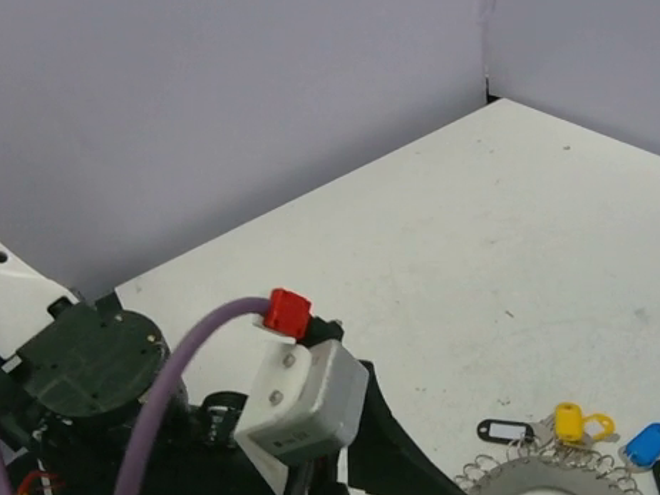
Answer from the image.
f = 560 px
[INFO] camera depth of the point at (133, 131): 71.2 centimetres
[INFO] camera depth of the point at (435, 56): 87.6 centimetres
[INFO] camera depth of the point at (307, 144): 83.9 centimetres
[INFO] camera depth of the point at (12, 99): 63.4 centimetres
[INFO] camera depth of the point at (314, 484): 23.9 centimetres
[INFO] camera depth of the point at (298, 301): 23.2 centimetres
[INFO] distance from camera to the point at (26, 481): 50.9 centimetres
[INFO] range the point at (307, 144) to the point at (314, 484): 65.2 centimetres
